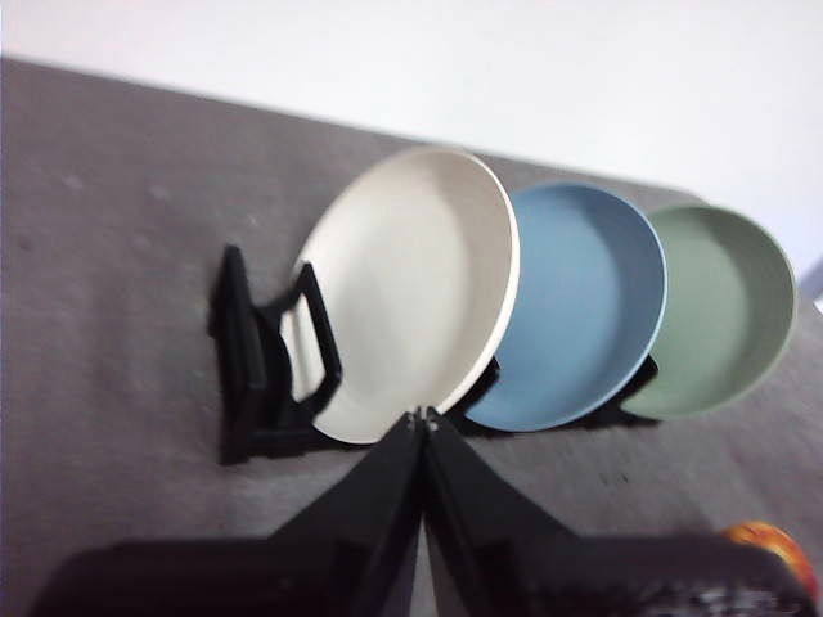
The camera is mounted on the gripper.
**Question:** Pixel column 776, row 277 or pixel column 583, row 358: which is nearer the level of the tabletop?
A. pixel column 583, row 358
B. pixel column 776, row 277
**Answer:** A

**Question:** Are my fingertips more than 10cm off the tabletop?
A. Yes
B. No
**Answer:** A

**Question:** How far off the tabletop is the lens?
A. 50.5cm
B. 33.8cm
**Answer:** B

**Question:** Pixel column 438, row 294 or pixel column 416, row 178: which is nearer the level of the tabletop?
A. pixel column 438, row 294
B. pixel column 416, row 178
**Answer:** A

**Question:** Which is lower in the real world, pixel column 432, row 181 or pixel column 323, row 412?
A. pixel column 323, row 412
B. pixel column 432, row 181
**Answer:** A

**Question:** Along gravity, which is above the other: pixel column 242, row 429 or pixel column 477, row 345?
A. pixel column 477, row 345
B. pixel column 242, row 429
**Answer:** A

